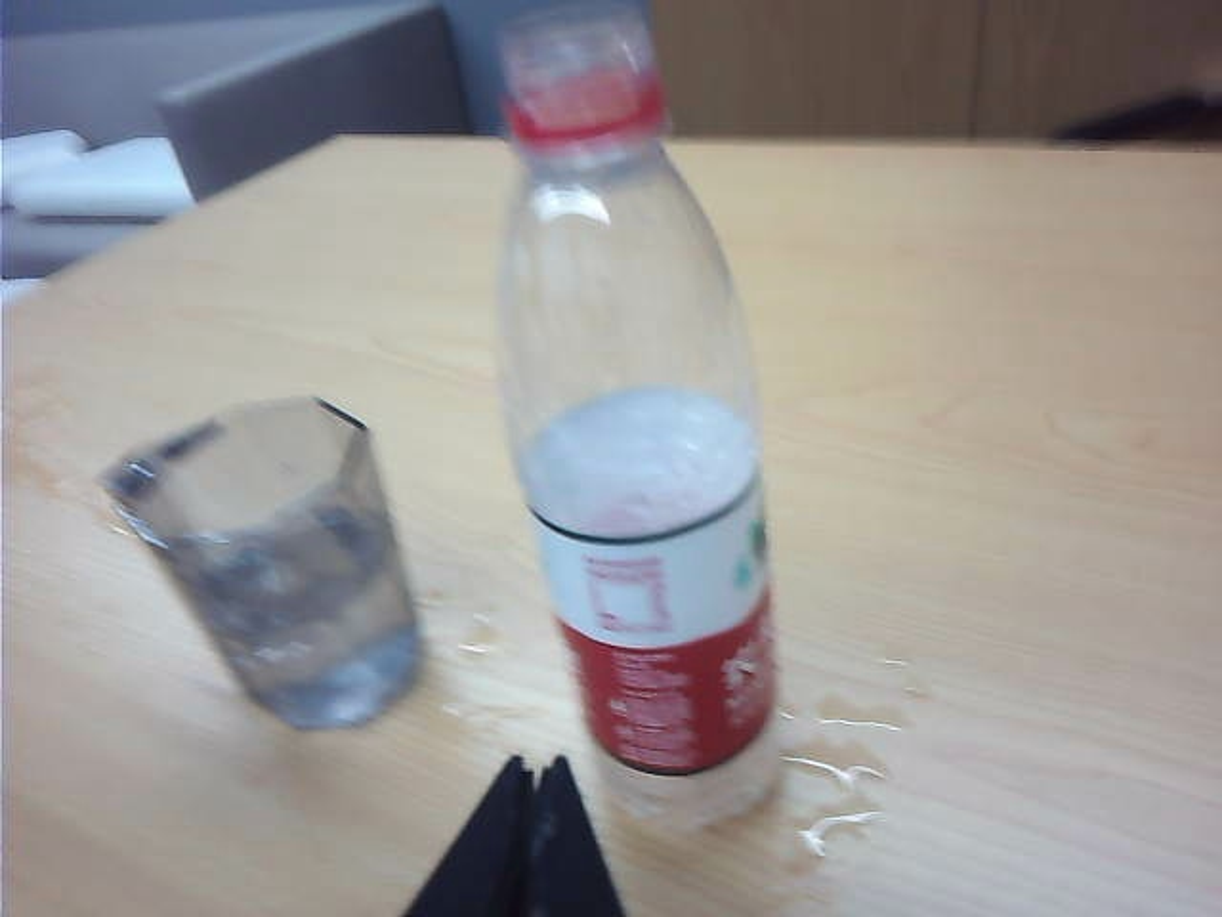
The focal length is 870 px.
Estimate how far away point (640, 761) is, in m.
0.26
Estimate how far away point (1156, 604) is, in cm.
33.1
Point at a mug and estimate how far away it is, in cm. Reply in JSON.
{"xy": [277, 566], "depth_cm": 28.0}
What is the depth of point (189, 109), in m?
1.59
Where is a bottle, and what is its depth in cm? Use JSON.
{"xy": [642, 495], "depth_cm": 19.8}
